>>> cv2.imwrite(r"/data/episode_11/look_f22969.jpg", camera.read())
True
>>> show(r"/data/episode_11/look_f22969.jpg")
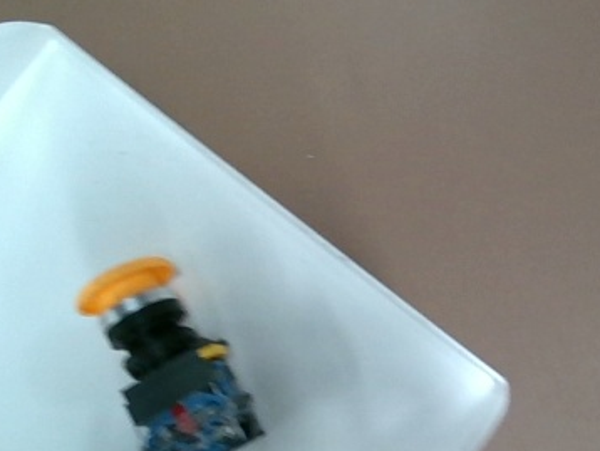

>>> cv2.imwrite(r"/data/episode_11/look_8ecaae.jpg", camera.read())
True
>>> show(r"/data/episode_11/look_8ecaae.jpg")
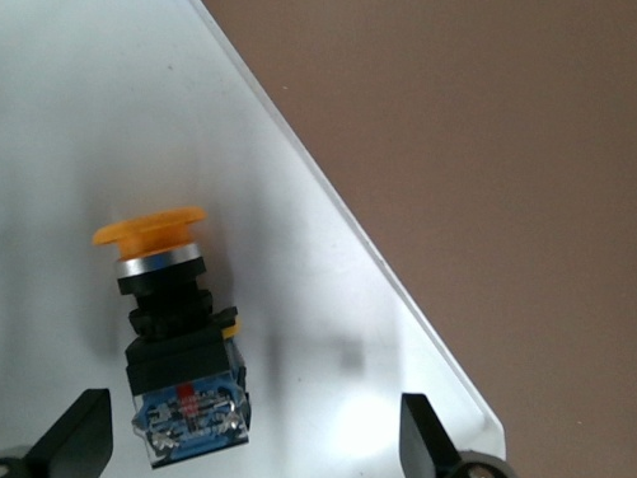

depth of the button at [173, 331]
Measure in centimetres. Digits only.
16.1
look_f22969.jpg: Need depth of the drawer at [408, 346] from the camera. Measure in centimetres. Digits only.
25.0
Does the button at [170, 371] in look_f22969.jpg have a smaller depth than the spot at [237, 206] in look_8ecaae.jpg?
no
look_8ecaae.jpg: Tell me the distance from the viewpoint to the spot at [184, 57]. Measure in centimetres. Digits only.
19.0
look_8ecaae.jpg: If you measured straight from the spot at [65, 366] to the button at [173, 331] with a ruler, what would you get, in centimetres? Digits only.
5.8
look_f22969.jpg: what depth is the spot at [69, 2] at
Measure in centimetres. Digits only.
59.6
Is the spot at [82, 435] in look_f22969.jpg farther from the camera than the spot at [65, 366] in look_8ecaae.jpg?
yes
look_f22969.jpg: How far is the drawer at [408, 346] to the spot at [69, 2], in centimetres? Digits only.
47.6
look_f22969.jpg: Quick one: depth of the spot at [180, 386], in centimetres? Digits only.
23.9
